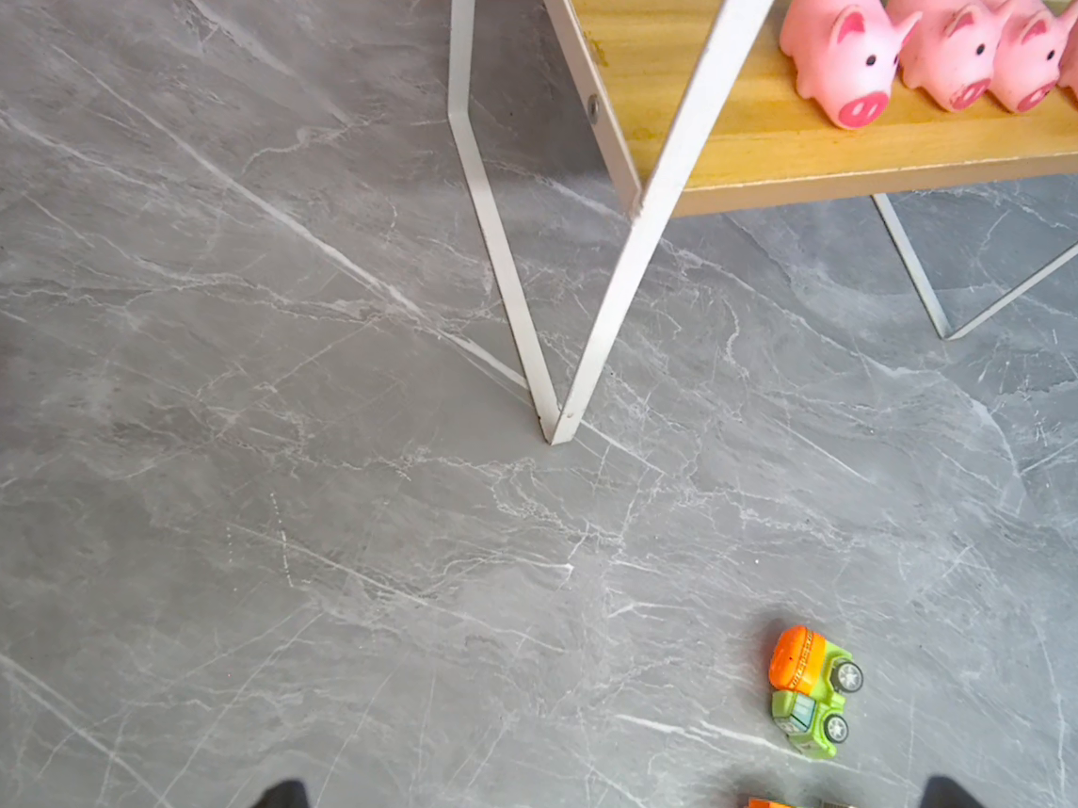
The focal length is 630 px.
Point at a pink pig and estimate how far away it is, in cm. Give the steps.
Pixel: (838, 35)
Edge pixels: (789, 8), (892, 78)
Apparent size = sqrt((892 - 789)**2 + (78 - 8)**2) = 125 px
Actual size ~ 3.9 cm
Depth = focal length * actual size / apparent size = 630 * 3.9 / 125 = 19.7 cm
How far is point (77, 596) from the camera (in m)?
0.25
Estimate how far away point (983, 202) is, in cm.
49.1
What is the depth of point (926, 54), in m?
0.22
